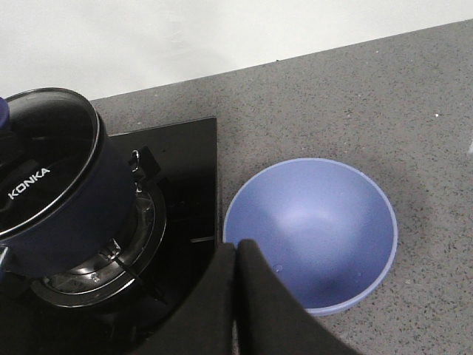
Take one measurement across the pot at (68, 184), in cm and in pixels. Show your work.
True size ≈ 18.2 cm
Opposite edges: (67, 90), (67, 269)
Apparent size = 269 - 90 = 179 px
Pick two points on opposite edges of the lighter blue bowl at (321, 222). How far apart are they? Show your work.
True size ≈ 14.9 cm
Opposite edges: (256, 175), (381, 280)
Apparent size = sqrt((381 - 256)^2 + (280 - 175)^2) = 163 px
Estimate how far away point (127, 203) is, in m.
0.369
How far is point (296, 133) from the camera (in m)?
0.482
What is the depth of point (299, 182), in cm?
38.9
